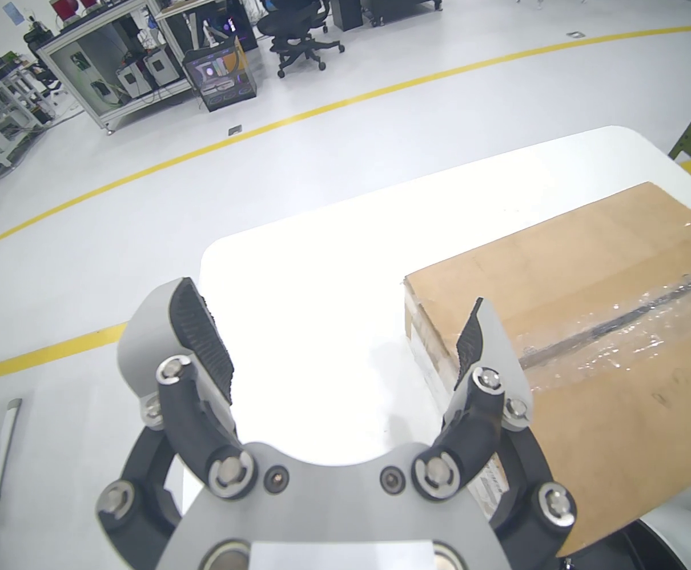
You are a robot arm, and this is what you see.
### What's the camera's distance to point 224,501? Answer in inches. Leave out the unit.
2

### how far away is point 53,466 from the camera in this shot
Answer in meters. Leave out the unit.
0.99

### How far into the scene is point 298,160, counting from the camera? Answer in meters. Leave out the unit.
1.77

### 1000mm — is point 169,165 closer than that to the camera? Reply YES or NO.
NO.

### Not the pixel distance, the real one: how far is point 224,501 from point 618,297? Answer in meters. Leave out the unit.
0.32

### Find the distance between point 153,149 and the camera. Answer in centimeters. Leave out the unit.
223

